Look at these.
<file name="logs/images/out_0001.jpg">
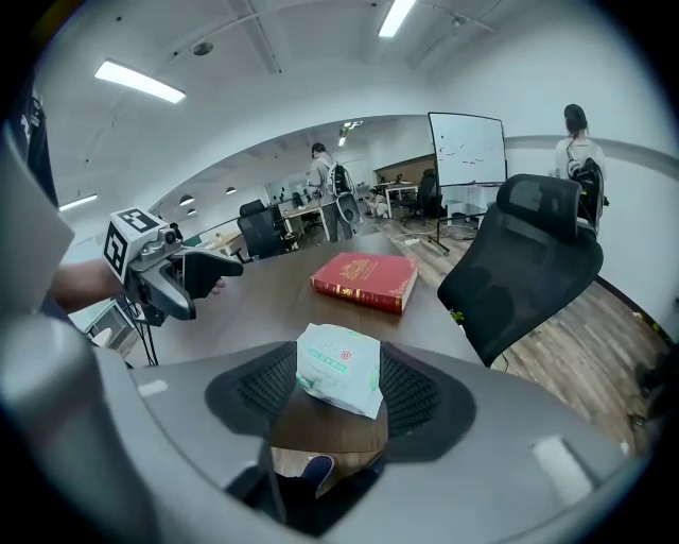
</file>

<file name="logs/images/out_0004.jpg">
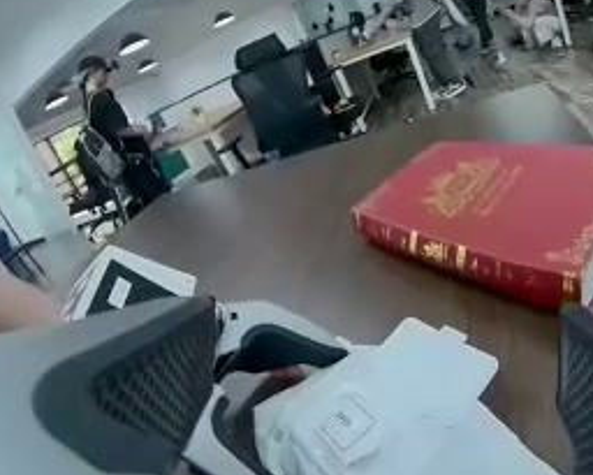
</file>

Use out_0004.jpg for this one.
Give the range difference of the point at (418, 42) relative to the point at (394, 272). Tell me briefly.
The point at (418, 42) sits 252 centimetres further back.
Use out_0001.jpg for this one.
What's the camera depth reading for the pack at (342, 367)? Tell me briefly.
Looks like 23 centimetres.
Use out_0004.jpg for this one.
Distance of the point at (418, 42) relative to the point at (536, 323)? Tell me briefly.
345 centimetres
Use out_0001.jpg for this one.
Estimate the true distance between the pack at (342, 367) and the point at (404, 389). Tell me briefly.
Around 19 centimetres.
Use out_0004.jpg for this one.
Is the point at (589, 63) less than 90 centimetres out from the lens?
no
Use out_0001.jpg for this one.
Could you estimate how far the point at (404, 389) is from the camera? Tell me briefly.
Roughly 7 centimetres from the viewpoint.
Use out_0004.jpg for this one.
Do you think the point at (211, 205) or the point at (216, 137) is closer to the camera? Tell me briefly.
Should be the point at (211, 205).
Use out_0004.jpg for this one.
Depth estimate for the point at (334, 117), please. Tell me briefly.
About 240 centimetres from the camera.
